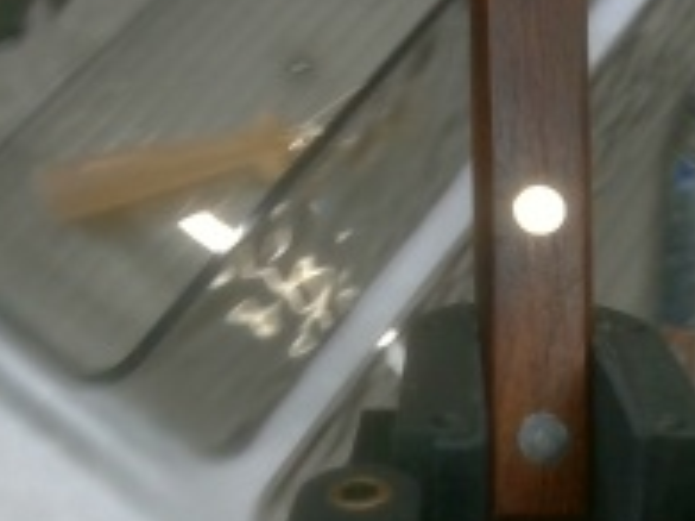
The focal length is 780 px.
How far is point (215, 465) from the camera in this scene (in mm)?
233

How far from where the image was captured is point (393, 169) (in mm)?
221

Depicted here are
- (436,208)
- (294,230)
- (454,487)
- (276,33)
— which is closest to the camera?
(454,487)

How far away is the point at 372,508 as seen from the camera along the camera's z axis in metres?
0.065

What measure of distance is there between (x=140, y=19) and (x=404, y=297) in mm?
161

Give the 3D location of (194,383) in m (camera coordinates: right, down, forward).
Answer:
(-0.036, 0.030, 0.192)

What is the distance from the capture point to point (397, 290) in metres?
0.249

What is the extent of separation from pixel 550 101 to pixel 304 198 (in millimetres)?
115

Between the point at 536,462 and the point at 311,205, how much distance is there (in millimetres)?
122

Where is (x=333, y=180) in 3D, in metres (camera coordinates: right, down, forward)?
(-0.003, -0.020, 0.196)

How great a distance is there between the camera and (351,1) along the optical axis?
0.309m

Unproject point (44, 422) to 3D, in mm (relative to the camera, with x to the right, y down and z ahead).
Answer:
(-92, 50, 250)

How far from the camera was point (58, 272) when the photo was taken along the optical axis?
0.273m

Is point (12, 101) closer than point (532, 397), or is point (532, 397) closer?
point (532, 397)

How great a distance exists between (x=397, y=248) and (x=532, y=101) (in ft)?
0.567

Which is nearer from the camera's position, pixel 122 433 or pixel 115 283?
pixel 122 433

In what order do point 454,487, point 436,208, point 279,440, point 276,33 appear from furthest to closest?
1. point 276,33
2. point 436,208
3. point 279,440
4. point 454,487

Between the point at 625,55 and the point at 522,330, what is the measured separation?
138 mm

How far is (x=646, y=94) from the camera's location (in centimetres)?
23.1

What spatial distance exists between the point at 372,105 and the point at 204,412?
89 millimetres

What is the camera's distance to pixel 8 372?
261 millimetres

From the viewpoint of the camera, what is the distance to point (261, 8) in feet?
1.032

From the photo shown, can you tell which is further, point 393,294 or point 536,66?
point 393,294
